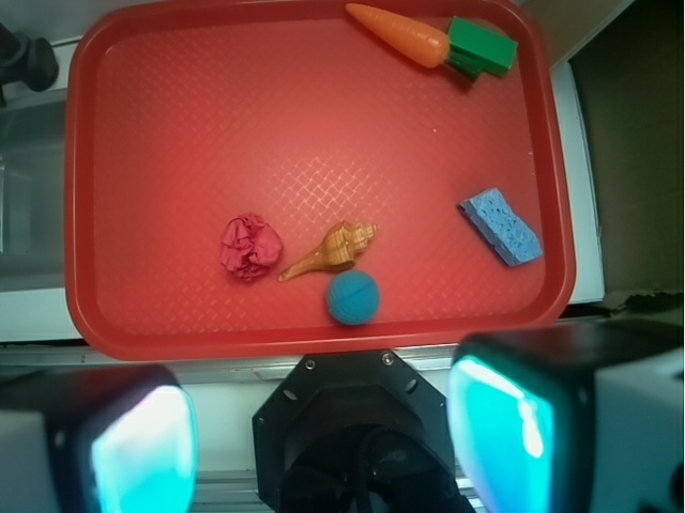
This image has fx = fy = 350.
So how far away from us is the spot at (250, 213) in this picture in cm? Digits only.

27.4

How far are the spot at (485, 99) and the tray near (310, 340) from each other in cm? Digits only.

24.3

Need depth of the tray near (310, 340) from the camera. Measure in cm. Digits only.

25.5

